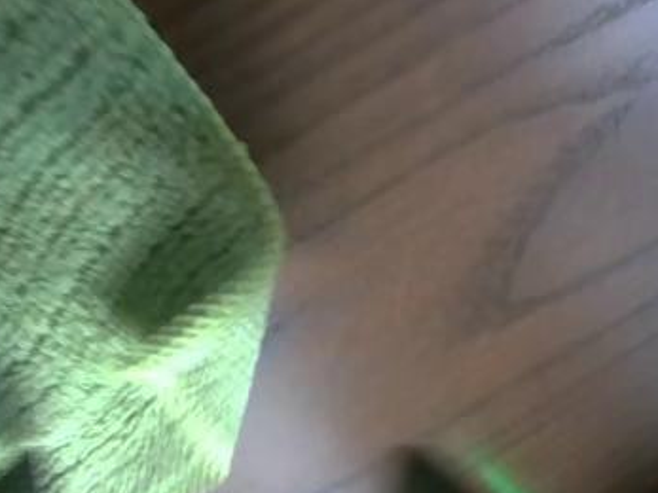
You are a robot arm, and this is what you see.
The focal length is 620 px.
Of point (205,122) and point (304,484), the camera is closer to point (205,122).
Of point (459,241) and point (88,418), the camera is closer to point (88,418).
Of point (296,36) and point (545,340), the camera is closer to point (296,36).
